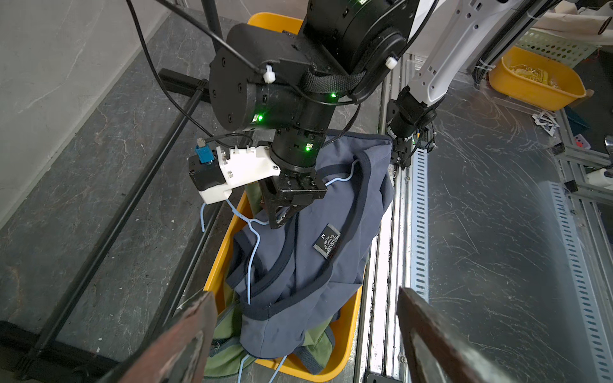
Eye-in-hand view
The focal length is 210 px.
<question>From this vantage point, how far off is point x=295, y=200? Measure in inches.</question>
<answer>10.2 inches</answer>
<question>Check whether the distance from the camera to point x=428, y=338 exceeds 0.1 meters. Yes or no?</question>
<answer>no</answer>
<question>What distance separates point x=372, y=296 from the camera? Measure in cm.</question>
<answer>43.3 centimeters</answer>
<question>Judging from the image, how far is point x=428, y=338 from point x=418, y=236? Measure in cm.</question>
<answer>47.1 centimeters</answer>
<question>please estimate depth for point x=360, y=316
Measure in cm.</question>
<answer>41.7 centimeters</answer>
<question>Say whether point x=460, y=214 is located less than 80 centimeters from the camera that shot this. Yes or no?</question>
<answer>yes</answer>
